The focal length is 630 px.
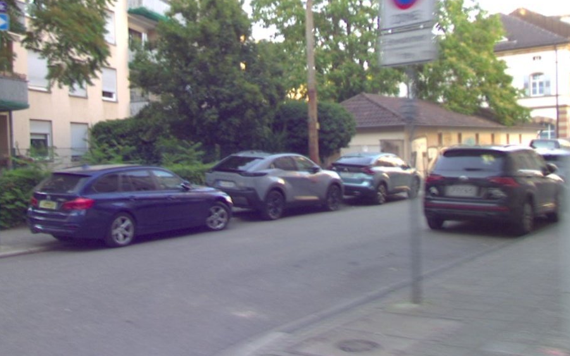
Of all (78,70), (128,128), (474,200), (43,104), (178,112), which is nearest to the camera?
(474,200)

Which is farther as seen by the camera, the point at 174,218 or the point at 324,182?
the point at 324,182

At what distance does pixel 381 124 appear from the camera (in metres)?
30.3

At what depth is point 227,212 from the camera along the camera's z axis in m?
13.4

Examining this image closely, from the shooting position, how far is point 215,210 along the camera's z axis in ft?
43.4

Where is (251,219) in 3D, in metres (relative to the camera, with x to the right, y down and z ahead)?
(-0.87, 1.03, 16.18)

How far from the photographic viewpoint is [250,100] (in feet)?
65.7

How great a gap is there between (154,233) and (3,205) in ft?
12.1

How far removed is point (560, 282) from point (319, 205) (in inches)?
378

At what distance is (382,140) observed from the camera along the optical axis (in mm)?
30483

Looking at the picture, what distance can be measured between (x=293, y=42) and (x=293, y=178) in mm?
27108

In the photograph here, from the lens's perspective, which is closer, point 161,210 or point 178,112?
point 161,210

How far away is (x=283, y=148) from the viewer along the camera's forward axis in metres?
23.9

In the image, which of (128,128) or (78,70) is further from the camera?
(128,128)

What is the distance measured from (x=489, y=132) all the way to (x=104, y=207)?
1230 inches

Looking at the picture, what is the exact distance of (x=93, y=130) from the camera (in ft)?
93.3

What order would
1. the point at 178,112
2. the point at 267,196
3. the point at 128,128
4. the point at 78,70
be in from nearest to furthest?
1. the point at 267,196
2. the point at 78,70
3. the point at 178,112
4. the point at 128,128

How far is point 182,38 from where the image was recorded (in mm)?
20156

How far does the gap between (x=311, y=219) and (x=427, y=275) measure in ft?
27.5

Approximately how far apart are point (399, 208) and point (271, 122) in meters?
5.24

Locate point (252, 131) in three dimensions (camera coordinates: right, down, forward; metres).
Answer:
(-1.13, -1.55, 21.72)

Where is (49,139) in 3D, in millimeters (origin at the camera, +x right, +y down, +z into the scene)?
(-9797, -1548, 25272)

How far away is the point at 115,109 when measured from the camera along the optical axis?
3078cm
